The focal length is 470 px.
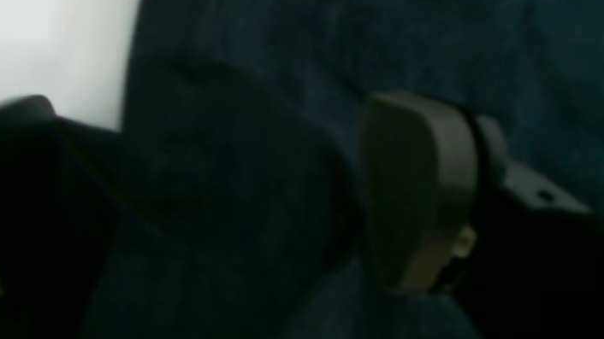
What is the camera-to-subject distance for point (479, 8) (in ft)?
0.397

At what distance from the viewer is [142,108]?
95 mm

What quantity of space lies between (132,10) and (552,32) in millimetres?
105

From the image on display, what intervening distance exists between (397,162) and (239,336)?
0.158 feet

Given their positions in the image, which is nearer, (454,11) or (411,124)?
(411,124)

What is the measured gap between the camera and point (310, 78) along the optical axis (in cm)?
10.6

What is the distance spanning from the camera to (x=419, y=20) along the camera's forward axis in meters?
0.116

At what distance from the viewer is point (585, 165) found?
0.141m

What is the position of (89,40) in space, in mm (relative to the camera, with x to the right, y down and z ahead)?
(-53, -32, 108)

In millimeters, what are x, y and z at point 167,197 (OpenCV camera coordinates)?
(-29, 6, 95)

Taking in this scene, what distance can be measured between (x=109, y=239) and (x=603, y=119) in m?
0.130

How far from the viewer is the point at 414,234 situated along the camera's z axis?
8.2 cm

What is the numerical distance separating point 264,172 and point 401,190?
1.16 inches

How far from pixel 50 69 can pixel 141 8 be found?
0.094ft

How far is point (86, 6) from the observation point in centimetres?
10.7

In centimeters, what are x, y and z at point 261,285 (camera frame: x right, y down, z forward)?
(-0.9, 2.5, 10.0)

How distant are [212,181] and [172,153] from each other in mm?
10

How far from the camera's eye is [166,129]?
3.75 inches

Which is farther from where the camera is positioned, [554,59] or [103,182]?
[554,59]

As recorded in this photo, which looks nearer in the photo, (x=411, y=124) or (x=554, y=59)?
(x=411, y=124)

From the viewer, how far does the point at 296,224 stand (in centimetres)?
10.2
